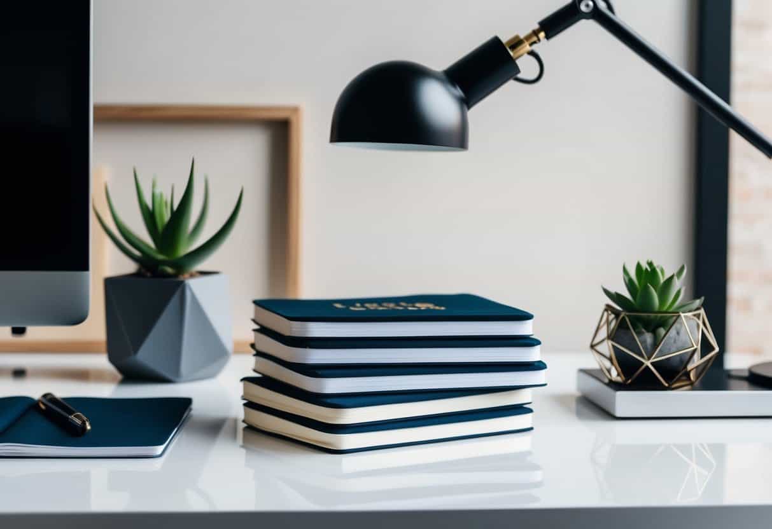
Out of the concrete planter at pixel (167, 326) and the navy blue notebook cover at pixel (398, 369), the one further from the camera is the concrete planter.
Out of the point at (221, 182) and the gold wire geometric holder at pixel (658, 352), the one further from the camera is the point at (221, 182).
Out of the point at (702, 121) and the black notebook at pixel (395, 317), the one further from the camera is the point at (702, 121).
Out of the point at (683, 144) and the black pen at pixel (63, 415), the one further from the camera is the point at (683, 144).
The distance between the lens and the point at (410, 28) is 1274 mm.
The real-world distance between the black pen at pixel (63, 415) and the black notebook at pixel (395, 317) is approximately 245 mm.
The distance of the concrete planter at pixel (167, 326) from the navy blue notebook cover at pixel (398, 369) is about 290 mm.
